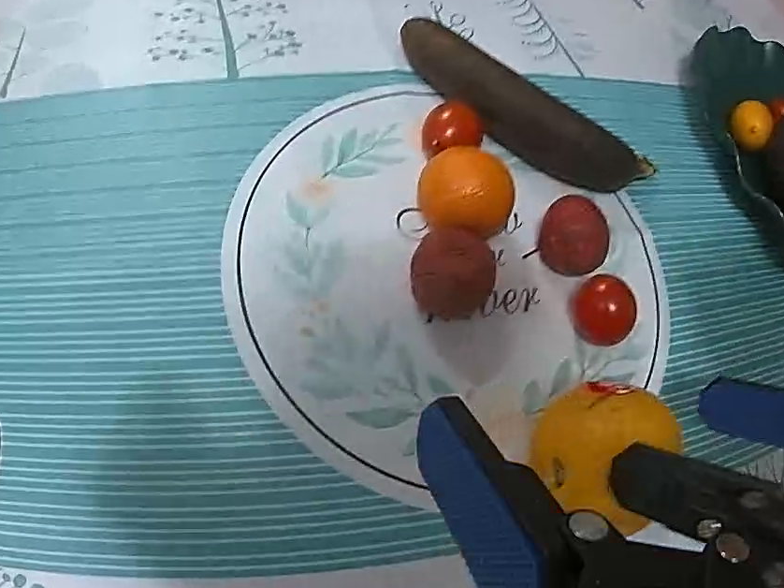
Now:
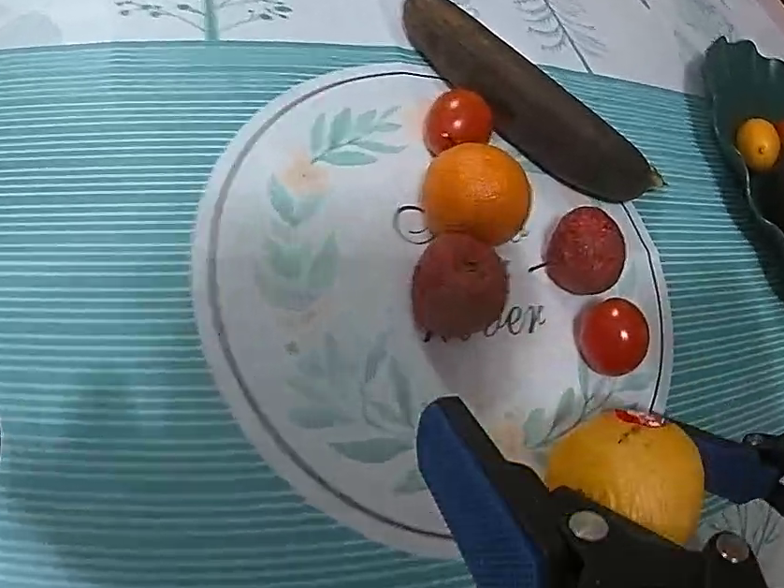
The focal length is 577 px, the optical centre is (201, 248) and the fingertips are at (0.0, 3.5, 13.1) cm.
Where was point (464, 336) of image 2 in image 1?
[464, 317]
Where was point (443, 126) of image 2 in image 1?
[435, 135]
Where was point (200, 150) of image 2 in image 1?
[225, 172]
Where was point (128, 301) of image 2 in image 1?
[167, 300]
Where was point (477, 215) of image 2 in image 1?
[463, 210]
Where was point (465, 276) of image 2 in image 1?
[454, 265]
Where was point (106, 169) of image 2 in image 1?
[143, 193]
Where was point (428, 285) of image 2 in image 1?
[423, 274]
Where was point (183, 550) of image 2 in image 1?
[217, 508]
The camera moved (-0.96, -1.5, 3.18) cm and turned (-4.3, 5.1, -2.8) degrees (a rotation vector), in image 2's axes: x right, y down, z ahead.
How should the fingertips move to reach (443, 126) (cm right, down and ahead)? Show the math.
Match in image 1: (435, 135)
Lens distortion: significant, but it mostly cancels in the depth
With the camera's turn undone = (435, 135) rotated by (4.3, -5.1, 2.8) degrees = (387, 104)
Shift in x = 387 - 443 = -56 px
Pixels from centre = 387 - 201 = 186 px
Depth = (focal length · move right - pixels from centre · move ahead) / shift = (577 · (-0.96) - 186 · 3.18) / (-56) = (-553.92 - 591.48) / (-56) = -1145.4 / (-56) = 20.5 cm
Right of the camera ≈ 9.3 cm
Down from the camera ≈ -4.7 cm
From the fingertips = (right, down, depth) - fingertips = (9.3, -4.7, 20.5) - (0.0, 3.5, 13.1) = (9.3, -8.2, 7.4) cm
Between the fingers? no
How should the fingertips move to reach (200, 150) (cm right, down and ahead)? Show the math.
Match in image 1: (225, 172)
Lens distortion: small
With the camera's turn undone = (225, 172) rotated by (4.3, -5.1, 2.8) degrees = (178, 127)
Shift in y = 127 - 150 = -23 px
Pixels from centre = 127 - 248 = -121 px
Depth = (focal length · move down - pixels from centre · move ahead) / shift = (577 · (-1.5) - (-121) · 3.18) / (-23) = (-865.5 - (-384.78)) / (-23) = -480.72 / (-23) = 20.9 cm
Right of the camera = (x - centre x) · depth / focal length = (200 - 201) · 20.9 / 577 = 0.0 cm
Down from the camera = (y - centre y) · depth / focal length = (150 - 248) · 20.9 / 577 = -3.5 cm
From the fingertips = (right, down, depth) - fingertips = (0.0, -3.5, 20.9) - (0.0, 3.5, 13.1) = (0.0, -7.0, 7.8) cm
Between the fingers? no
